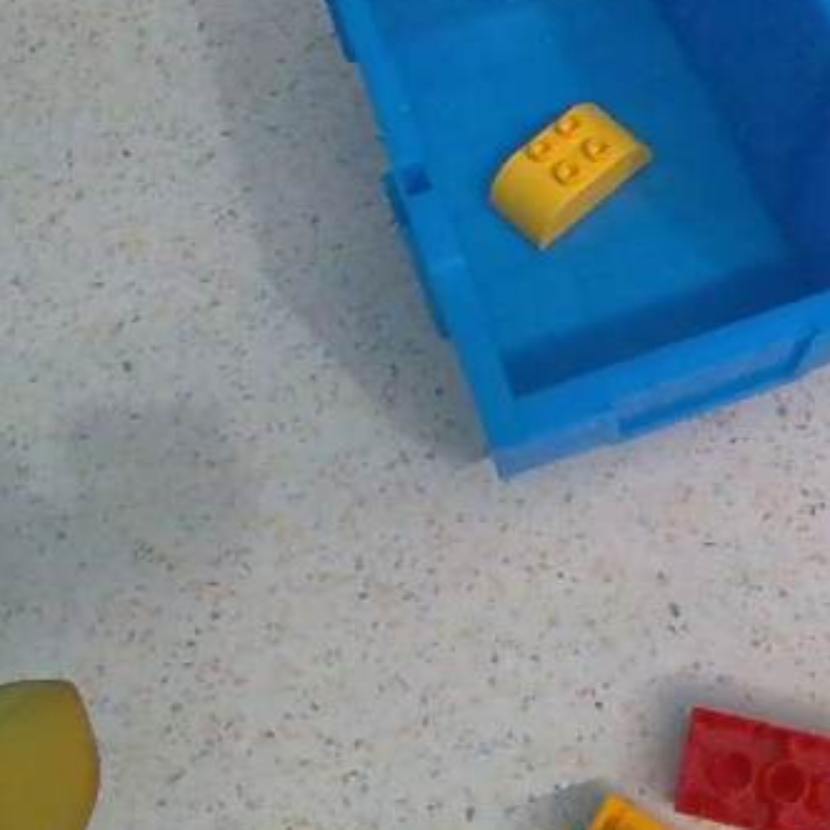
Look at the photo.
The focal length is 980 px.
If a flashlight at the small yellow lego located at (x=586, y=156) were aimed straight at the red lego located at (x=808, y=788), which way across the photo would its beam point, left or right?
right
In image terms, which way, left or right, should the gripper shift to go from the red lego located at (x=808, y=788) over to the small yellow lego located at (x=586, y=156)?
left
